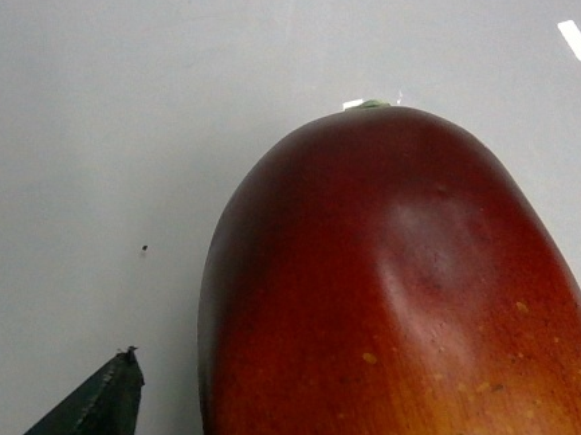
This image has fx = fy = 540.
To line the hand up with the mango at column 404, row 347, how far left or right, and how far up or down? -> right: 0.3 cm, up: 2.5 cm
